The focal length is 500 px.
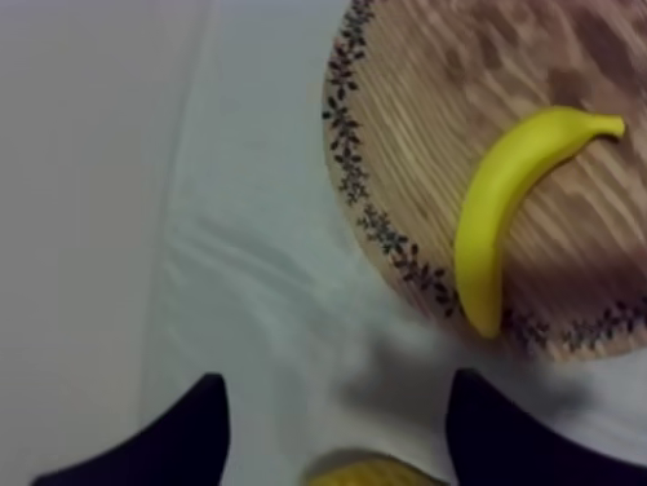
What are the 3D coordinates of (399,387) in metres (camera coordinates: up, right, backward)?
(-0.117, 0.062, -0.393)

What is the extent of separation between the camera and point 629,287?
0.931 feet

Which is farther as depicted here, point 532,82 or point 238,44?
point 238,44

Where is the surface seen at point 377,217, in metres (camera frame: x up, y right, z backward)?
(0.019, 0.040, -0.371)

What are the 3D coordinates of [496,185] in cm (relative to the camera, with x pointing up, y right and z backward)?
(3.8, 11.3, -31.1)

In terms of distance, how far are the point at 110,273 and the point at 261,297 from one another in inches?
5.69

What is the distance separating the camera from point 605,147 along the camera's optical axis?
288 millimetres

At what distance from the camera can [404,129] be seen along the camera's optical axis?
14.12 inches

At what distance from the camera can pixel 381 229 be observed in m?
0.37

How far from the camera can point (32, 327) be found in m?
0.37

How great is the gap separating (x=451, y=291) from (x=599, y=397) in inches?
5.36

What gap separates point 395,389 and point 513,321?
0.388 feet

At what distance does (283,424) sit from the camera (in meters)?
0.47

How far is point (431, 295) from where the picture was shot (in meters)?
0.36

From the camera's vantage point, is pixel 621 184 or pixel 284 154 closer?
pixel 621 184

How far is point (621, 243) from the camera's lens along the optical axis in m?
0.29

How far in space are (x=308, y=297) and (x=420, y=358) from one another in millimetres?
115

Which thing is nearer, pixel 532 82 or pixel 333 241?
pixel 532 82

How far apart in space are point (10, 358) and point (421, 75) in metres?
0.41

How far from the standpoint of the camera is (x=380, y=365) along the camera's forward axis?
0.40 m

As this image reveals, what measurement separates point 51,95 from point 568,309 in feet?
1.35
